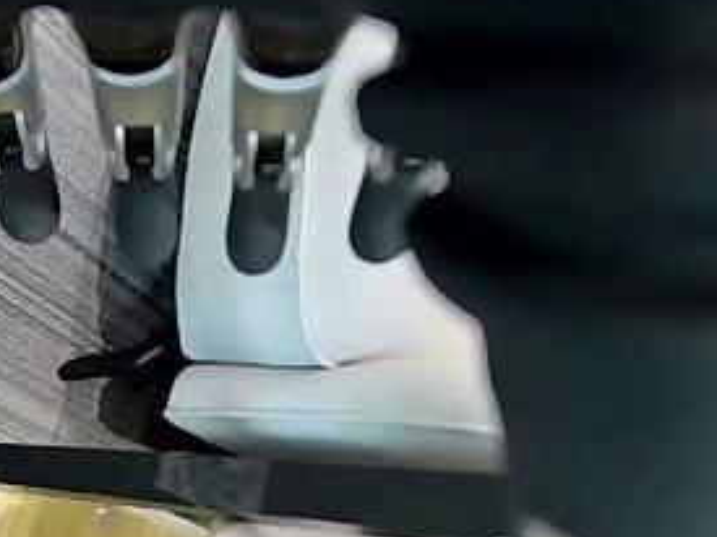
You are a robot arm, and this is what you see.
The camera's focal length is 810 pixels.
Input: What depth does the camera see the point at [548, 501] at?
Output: 6.1 cm
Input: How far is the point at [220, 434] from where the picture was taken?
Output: 68.7 cm
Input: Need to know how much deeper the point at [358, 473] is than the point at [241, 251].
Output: 10.6 cm
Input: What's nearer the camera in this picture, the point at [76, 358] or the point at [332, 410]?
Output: The point at [332, 410]
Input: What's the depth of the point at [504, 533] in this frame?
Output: 24.7 cm
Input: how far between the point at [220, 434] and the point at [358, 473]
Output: 42.3 cm
